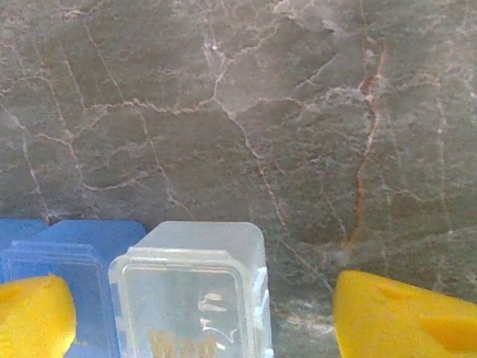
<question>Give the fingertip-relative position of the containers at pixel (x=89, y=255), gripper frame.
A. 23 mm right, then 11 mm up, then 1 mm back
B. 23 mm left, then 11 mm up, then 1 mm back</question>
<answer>B</answer>
